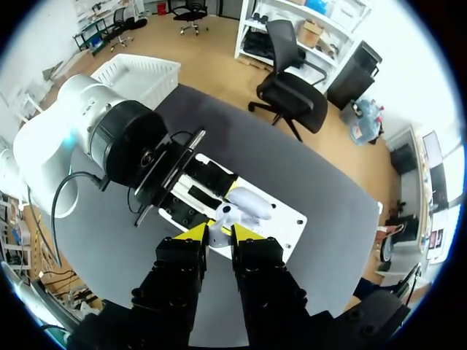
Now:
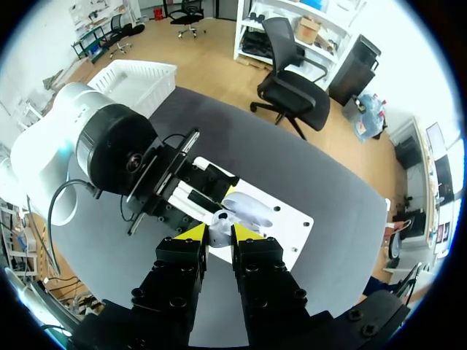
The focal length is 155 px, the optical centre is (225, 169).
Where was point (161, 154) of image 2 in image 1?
[170, 150]
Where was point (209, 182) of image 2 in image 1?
[214, 177]
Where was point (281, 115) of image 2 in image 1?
[278, 116]
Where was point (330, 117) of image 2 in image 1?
[327, 120]
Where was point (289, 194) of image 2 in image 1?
[284, 192]
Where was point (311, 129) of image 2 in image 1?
[307, 131]
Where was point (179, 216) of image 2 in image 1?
[185, 208]
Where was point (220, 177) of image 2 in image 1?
[222, 173]
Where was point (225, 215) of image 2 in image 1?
[228, 208]
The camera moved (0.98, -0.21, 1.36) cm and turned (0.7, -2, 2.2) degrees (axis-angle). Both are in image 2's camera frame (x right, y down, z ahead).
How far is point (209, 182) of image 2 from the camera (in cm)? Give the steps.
In image 1: (214, 177)
Lens distortion: small
Corrected for the turn = (214, 177) rotated by (-0.7, 2, -2.2) degrees = (220, 179)
Shift in x = 220 - 209 = 11 px
Pixels from centre = 220 - 225 = -5 px
Depth = (focal length * move right - pixels from centre * move ahead) / shift = (155 * 0.98 - (-5) * 1.36) / 11 = (151.9 - (-6.8)) / 11 = 158.7 / 11 = 14.4 cm
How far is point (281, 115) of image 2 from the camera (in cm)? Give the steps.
In image 1: (278, 116)
Lens distortion: too large to triangulate
Depth by eye ≈ 113.4 cm
